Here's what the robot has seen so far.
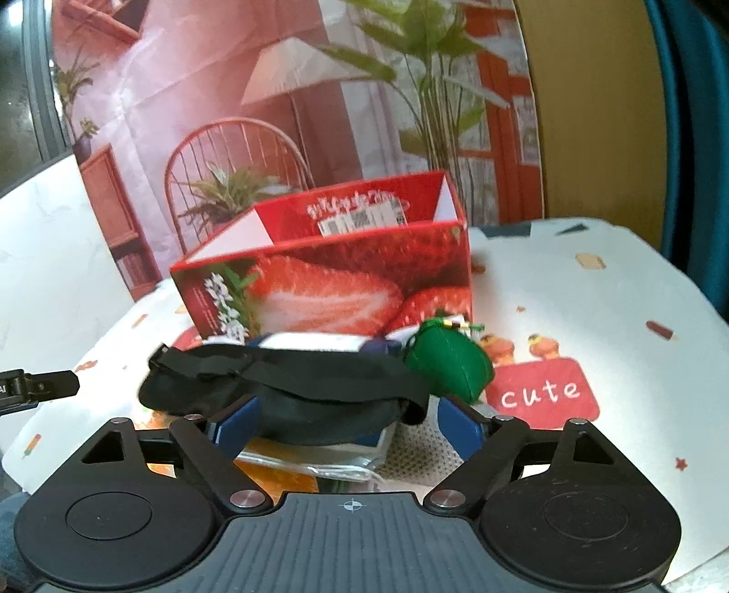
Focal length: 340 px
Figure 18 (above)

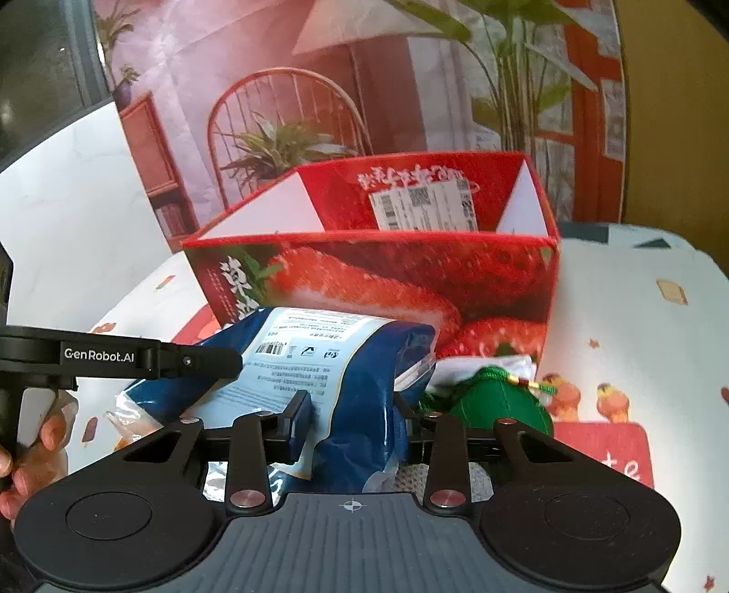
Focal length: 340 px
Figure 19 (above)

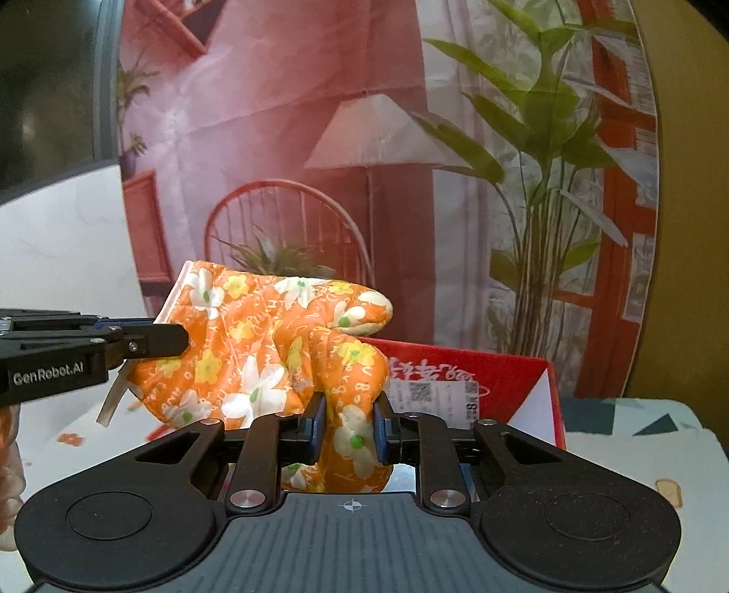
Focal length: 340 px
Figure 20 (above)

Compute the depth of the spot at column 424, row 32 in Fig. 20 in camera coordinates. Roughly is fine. approximately 390 millimetres
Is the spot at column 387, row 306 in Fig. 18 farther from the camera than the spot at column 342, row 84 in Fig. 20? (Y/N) N
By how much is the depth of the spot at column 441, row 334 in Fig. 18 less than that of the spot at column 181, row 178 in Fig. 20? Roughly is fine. 434 millimetres
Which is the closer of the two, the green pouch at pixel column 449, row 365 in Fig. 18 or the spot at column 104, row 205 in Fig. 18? the green pouch at pixel column 449, row 365 in Fig. 18
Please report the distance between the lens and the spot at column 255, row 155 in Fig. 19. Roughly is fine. approximately 700 millimetres
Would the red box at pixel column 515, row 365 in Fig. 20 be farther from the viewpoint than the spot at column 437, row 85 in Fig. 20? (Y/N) N
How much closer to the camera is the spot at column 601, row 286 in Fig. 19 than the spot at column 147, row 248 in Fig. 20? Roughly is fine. 505 millimetres
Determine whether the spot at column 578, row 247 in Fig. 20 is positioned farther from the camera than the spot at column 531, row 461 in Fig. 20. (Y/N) Y
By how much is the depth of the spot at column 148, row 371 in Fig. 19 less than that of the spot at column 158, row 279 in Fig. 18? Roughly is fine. 785 millimetres
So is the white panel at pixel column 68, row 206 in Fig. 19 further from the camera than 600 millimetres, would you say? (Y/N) Y
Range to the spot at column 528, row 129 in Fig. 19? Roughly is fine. approximately 469 millimetres
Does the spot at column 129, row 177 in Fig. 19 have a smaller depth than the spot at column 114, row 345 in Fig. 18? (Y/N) N
